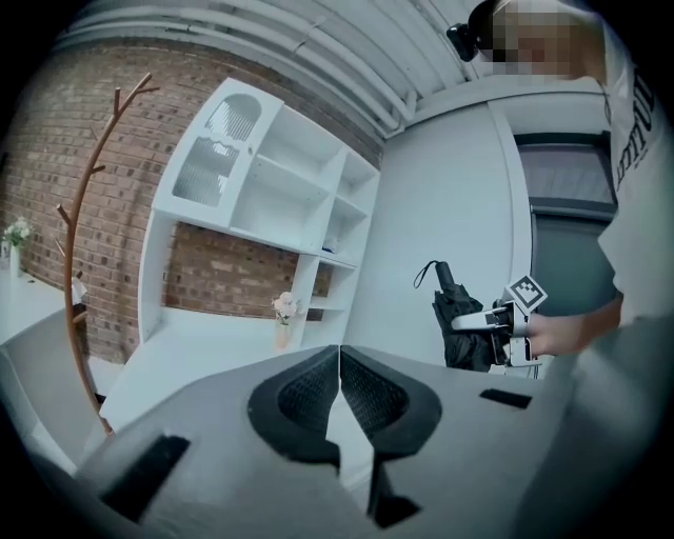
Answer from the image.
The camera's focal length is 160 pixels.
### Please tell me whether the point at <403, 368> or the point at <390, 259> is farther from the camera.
point at <390, 259>

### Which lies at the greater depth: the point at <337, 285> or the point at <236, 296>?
point at <337, 285>

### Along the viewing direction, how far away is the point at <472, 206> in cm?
76.2

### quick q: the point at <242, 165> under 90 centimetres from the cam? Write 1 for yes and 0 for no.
1

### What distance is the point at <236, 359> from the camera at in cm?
54.8

